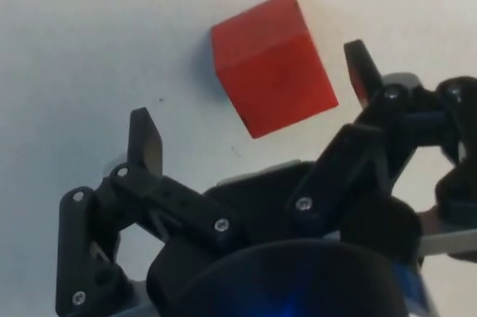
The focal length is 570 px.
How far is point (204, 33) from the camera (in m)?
0.327
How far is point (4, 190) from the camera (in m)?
0.403
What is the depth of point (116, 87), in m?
0.349
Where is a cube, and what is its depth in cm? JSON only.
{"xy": [274, 63], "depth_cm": 28.2}
